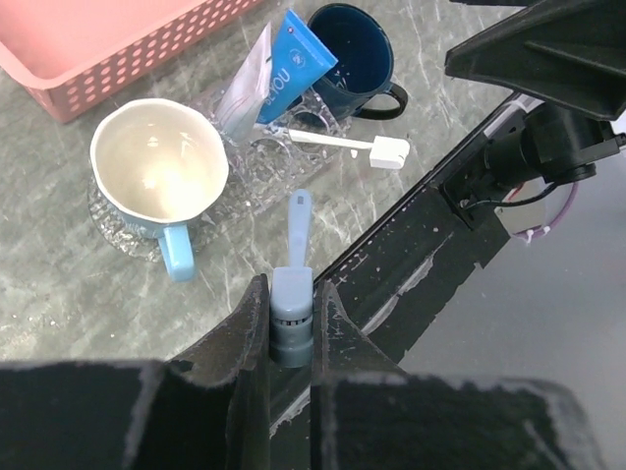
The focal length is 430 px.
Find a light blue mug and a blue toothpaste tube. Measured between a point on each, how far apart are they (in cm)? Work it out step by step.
Light blue mug: at (158, 156), depth ~ 31.0 cm
Blue toothpaste tube: at (303, 58), depth ~ 29.6 cm
Gap in the image plane ~ 12.5 cm
Depth gap = 31.0 - 29.6 = 1.4 cm
Straight-line distance = sqrt(gap in the image plane**2 + depth gap**2) = sqrt(12.5**2 + 1.4**2) = 12.6 cm
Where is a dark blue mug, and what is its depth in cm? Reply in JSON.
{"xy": [344, 27], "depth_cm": 40.3}
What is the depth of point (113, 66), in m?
0.325
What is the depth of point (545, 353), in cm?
53.2
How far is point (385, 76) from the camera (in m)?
0.394
